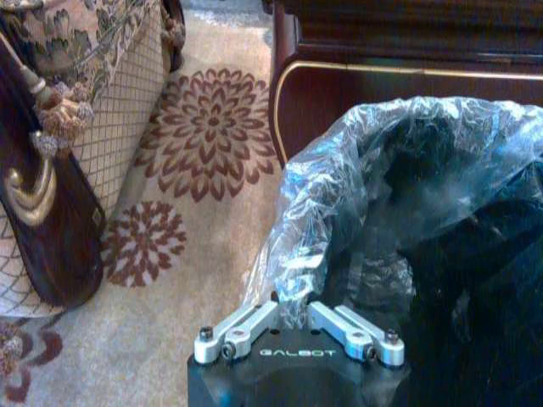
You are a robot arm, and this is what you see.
Checking: how far is the spot at [161, 253] from the spot at [97, 101]?
[A] 125 inches
[B] 27 inches
[C] 58 inches
[D] 12 inches
Answer:
D
Check which of the spot at [259, 226] and the spot at [97, 101] is farther from the camera.
[A] the spot at [97, 101]
[B] the spot at [259, 226]
Answer:
B
What distance is the spot at [231, 296] from the camera at?
[A] 45 inches
[B] 27 inches
Answer:
B
How far is the spot at [94, 330] from me, looking through this camera?
[A] 12 inches
[B] 6 inches
[C] 24 inches
Answer:
C
What's the depth to the spot at [486, 82]?
[A] 28 inches
[B] 16 inches
Answer:
B
Based on this photo, what's the distance between the spot at [108, 245] and the spot at [259, 226]?
[A] 16 inches
[B] 34 inches
[C] 72 inches
Answer:
A
What is the distance between the camera and the spot at [108, 245]?
[A] 29 inches
[B] 64 inches
[C] 13 inches
Answer:
A
Quick one: depth of the spot at [161, 253]?
[A] 9 inches
[B] 20 inches
[C] 13 inches
[D] 29 inches
Answer:
D
